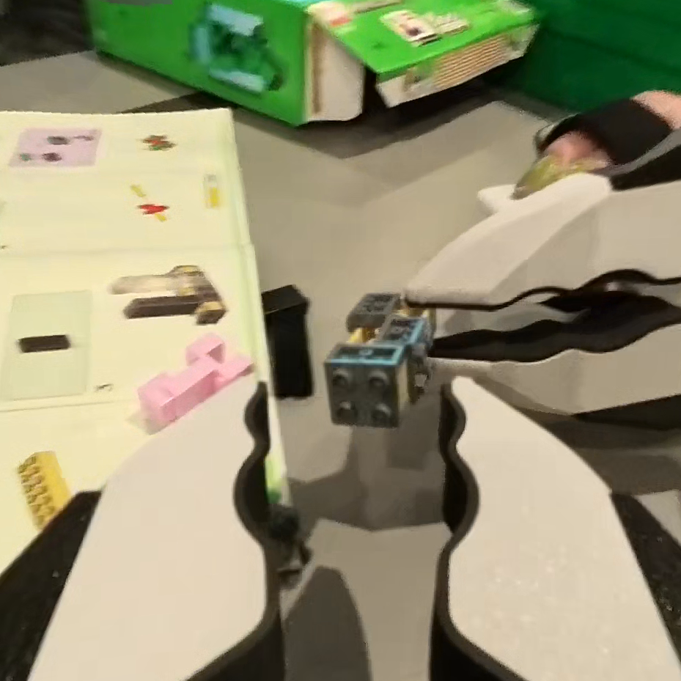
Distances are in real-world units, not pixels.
distance from point (434,58) to point (341,6) is roughly 7.1 cm
The straight-line distance between point (571,182) and point (390,492) is 11.4 cm.
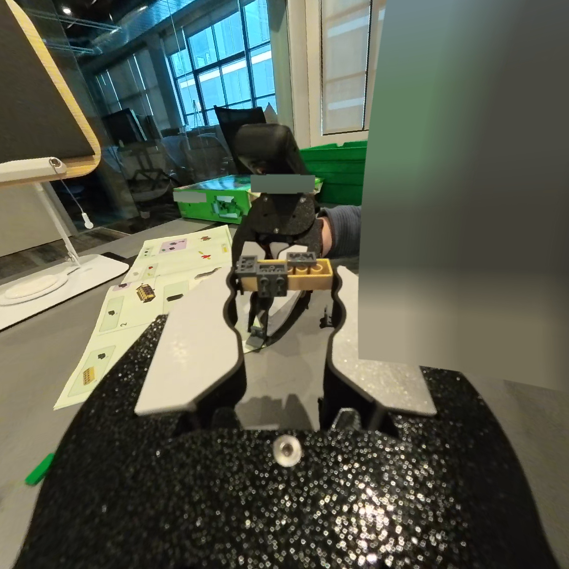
distance from point (295,124) to point (15,350) is roughly 449.4 cm
The straight-line distance between point (305,5) and point (3,161) is 489.2 cm.
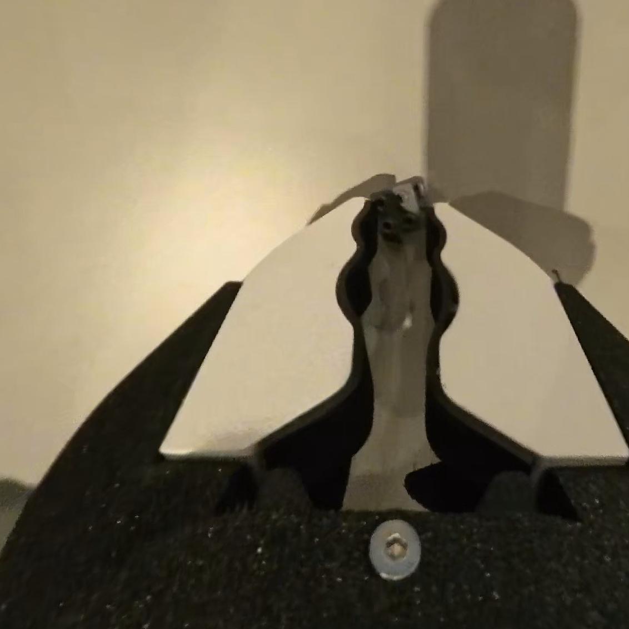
distance from point (326,349) to point (465,615) is roughly 4.3 cm
The straight-line distance between point (43,106) and point (94,363) is 8.5 cm.
